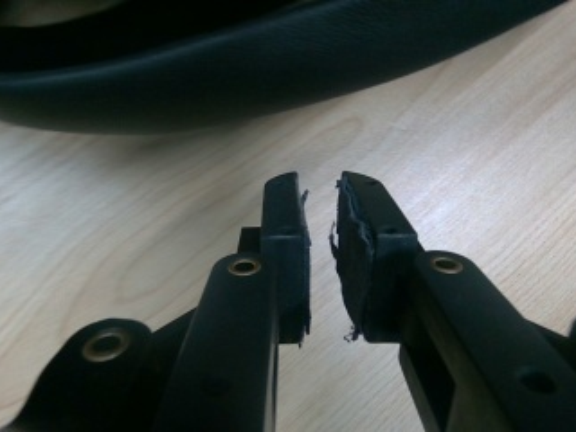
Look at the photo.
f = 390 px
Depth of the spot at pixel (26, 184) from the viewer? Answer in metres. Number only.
0.128
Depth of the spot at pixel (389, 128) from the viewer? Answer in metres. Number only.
0.145
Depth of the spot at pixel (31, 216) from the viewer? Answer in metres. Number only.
0.128
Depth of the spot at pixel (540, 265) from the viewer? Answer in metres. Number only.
0.151
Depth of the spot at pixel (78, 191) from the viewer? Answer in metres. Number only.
0.130
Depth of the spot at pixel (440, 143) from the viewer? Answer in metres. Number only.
0.148
